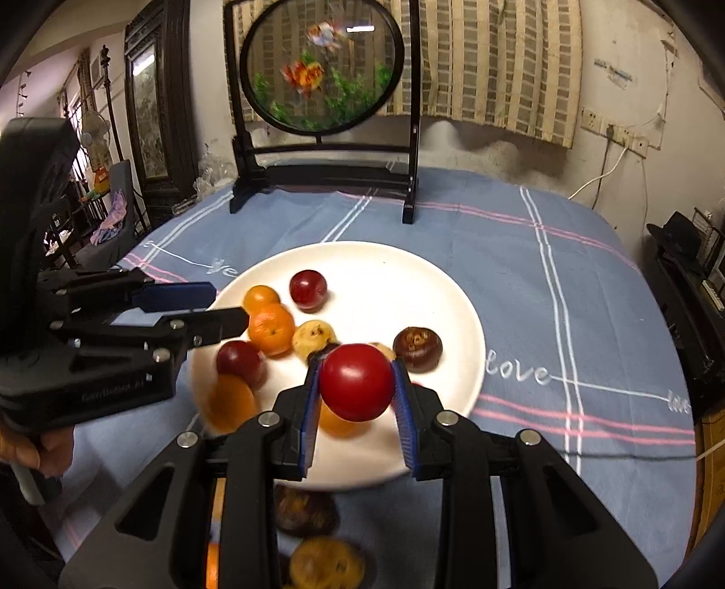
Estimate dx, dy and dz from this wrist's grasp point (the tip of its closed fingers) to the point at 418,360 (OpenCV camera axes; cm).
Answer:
(4.6, 1.5, 8.5)

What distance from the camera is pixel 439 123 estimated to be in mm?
876

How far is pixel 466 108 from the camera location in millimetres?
732

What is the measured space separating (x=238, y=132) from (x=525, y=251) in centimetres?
55.7

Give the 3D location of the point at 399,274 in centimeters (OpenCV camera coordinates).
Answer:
(4.4, -2.3, 30.1)

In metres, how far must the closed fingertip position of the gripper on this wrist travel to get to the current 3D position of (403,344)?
0.101

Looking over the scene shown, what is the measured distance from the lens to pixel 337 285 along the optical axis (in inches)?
11.98

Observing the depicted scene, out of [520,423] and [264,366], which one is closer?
[520,423]

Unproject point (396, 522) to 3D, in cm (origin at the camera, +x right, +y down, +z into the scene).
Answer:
(2.5, 15.1, 13.9)

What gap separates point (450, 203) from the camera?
45.0 cm

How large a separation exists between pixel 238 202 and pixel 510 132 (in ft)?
3.114

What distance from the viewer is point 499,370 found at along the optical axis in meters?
0.220

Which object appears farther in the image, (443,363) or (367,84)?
(367,84)

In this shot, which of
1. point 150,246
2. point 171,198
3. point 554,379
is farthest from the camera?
point 171,198

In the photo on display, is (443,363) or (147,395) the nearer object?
(147,395)

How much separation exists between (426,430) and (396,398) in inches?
1.10

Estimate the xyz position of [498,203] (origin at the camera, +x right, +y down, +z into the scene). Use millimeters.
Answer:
(254, -169, 443)

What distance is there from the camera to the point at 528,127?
64.0 cm

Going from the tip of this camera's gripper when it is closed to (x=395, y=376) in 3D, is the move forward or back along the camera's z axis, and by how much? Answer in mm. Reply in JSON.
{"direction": "back", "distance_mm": 25}

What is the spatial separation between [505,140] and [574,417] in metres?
1.012

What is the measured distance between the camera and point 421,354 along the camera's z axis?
8.45 inches

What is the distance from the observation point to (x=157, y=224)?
5.030 ft

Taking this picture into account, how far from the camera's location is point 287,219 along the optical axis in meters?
0.432

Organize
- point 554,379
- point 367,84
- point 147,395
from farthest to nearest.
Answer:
point 367,84 > point 554,379 > point 147,395

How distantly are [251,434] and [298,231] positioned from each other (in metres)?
0.367

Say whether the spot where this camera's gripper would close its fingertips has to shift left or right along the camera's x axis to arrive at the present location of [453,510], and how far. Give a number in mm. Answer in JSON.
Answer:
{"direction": "right", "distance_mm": 18}

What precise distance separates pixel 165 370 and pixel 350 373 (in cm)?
6.8
